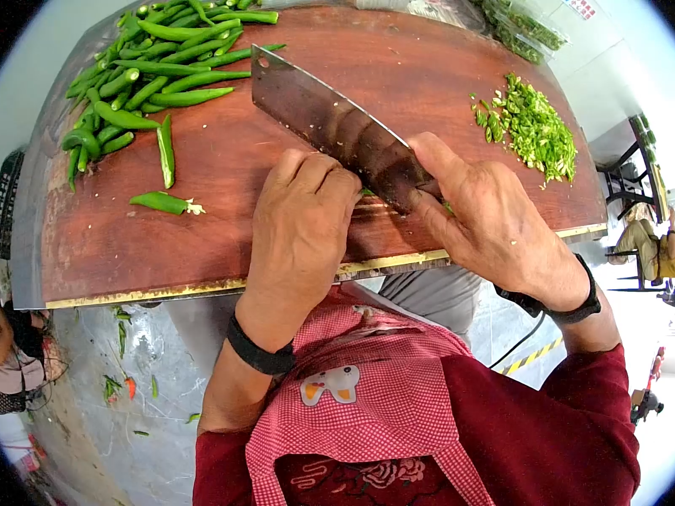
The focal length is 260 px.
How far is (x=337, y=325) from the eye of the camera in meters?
0.349

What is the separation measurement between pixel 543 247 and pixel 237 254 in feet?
0.773

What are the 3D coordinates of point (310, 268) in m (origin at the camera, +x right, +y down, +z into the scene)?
(-0.018, 0.010, 0.174)

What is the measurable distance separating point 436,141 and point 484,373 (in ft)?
0.798

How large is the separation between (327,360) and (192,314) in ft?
0.617

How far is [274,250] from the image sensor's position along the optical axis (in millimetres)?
176

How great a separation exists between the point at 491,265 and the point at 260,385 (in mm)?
217

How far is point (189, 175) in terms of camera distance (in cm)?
22.0

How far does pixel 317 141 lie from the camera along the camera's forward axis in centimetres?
20.8

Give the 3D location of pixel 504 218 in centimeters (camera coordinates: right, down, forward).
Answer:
(9.0, -1.9, 11.9)

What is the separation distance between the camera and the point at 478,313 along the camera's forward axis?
1.089 meters

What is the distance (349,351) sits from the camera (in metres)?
0.316

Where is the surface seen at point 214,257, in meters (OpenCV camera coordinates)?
(-0.112, 0.004, 0.218)

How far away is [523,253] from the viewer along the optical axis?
0.119 metres

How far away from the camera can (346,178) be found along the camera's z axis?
7.07 inches

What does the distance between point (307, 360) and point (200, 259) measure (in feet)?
0.639

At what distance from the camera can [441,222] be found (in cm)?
15.6
